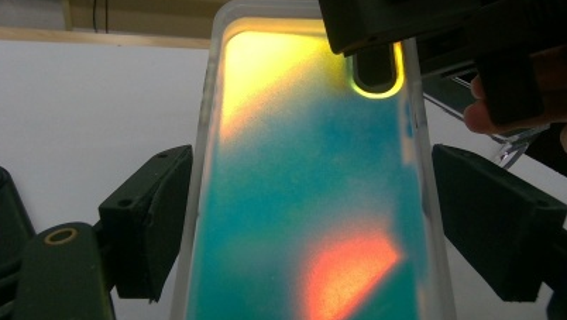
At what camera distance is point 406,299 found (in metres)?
0.075

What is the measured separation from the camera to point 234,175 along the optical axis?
8.7 cm

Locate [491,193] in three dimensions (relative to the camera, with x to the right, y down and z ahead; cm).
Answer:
(4.9, 0.8, 7.3)

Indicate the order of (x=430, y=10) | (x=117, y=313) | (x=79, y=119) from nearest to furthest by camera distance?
(x=430, y=10), (x=117, y=313), (x=79, y=119)

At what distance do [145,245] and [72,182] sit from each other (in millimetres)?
145

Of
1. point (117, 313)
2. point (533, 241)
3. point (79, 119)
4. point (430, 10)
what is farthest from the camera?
point (79, 119)

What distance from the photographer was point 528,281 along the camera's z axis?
7.1cm

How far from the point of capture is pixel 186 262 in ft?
0.255

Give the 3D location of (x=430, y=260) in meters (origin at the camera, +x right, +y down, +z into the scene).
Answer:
(0.037, 0.025, 0.078)

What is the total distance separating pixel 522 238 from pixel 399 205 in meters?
0.026

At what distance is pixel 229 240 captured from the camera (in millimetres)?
80

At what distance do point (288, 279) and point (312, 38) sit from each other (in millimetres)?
74

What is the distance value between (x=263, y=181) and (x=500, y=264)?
6.2 cm

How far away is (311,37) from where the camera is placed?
100mm

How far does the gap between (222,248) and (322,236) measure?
0.026 m

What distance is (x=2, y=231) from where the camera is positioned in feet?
0.436

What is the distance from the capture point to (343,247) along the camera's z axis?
7.9 centimetres

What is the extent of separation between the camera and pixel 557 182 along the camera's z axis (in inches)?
13.41

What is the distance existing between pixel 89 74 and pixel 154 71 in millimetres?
61

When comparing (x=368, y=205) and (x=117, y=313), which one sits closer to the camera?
(x=368, y=205)

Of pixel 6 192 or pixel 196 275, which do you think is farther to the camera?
pixel 6 192

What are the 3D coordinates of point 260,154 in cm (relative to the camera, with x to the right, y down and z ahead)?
(-0.7, -0.2, 8.9)
